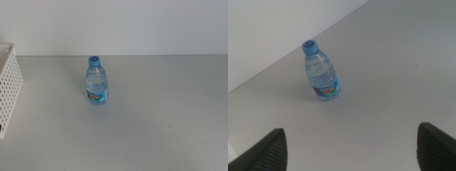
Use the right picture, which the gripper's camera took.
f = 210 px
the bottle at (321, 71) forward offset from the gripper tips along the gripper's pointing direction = 13.6 in
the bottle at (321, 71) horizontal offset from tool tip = 2.3 in to the left
